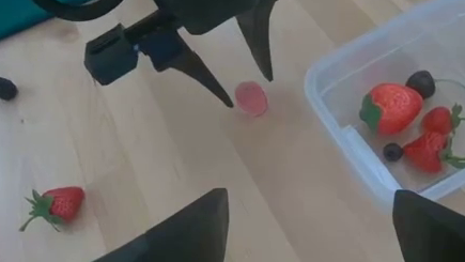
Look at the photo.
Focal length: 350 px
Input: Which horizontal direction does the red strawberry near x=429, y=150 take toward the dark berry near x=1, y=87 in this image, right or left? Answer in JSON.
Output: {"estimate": "left"}
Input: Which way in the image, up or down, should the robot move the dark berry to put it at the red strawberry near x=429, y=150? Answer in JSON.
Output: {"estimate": "down"}
